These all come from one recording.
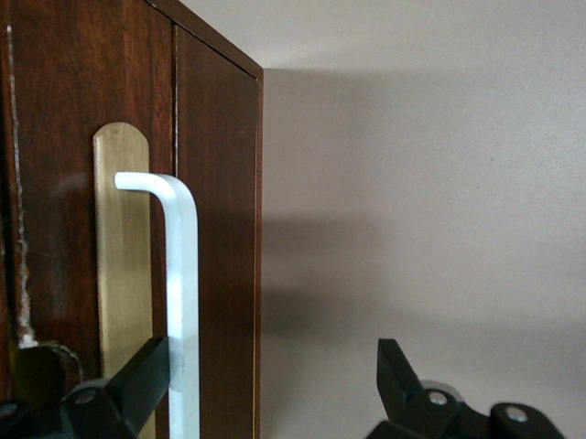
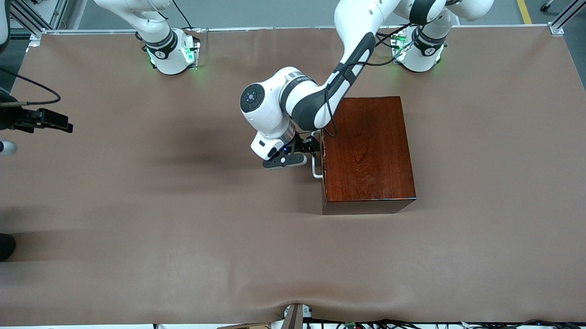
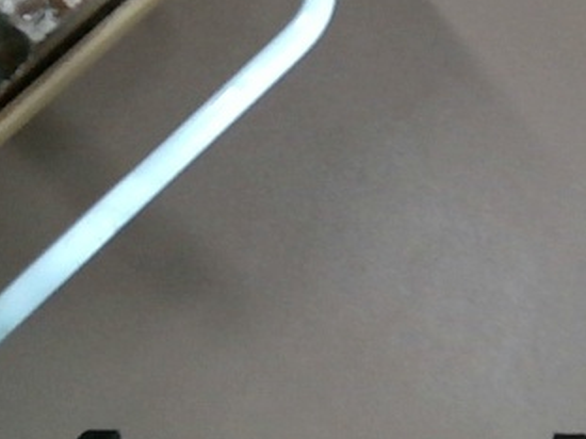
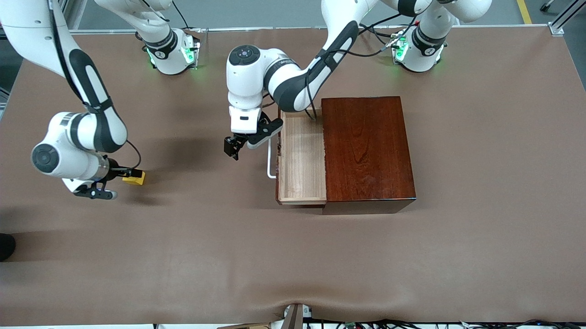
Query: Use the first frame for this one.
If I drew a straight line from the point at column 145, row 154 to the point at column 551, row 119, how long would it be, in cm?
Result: 24.6 centimeters
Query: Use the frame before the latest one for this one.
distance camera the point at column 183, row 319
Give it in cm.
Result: 31.8 centimeters
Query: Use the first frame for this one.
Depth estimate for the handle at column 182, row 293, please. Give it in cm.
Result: 14.0 centimeters
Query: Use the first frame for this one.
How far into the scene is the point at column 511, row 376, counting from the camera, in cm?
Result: 24.8 centimeters
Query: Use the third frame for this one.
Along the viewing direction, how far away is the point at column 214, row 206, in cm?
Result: 31.6 centimeters
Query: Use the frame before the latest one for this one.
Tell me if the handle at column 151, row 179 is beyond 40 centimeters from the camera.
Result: no
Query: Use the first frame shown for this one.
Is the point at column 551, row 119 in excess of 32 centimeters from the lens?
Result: no
